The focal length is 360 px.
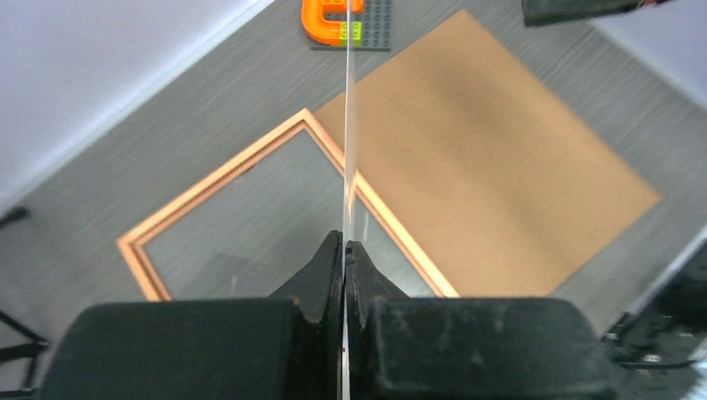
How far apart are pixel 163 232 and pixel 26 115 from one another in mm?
240

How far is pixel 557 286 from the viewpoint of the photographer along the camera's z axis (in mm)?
471

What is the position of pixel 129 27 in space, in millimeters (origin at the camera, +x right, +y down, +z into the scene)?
(-313, -242, 498)

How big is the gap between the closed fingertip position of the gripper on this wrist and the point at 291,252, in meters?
0.370

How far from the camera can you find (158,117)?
1.884 feet

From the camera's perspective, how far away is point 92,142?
1.872ft

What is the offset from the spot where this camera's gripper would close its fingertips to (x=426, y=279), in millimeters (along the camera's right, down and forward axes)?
(100, 87, 331)

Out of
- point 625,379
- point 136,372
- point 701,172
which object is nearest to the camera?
point 136,372

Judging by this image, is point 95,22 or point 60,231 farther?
point 60,231

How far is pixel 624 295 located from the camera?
464mm

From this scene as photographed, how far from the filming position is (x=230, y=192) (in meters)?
0.533

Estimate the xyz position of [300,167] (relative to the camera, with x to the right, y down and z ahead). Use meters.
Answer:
(-0.079, -0.050, 0.535)

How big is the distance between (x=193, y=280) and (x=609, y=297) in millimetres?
560

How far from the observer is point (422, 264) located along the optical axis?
18.75 inches

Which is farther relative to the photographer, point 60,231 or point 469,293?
point 60,231

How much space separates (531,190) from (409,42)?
0.971 feet

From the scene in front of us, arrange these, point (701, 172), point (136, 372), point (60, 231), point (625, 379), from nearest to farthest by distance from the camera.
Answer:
point (136, 372), point (625, 379), point (701, 172), point (60, 231)

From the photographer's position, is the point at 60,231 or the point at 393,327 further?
the point at 60,231

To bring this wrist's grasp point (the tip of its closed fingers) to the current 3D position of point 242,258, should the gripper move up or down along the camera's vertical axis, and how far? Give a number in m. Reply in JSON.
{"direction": "down", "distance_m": 0.063}

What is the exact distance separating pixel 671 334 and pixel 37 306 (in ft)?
2.782

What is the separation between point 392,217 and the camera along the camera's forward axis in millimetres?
493

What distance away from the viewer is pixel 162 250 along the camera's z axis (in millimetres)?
519

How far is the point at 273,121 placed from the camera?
558 millimetres

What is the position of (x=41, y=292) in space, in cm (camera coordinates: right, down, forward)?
(-45.1, 13.3, 51.5)

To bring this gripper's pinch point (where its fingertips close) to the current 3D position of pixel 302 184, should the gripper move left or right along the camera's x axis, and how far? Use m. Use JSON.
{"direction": "left", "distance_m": 0.072}

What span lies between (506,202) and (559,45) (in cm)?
27.4

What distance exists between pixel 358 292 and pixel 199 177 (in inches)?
20.34
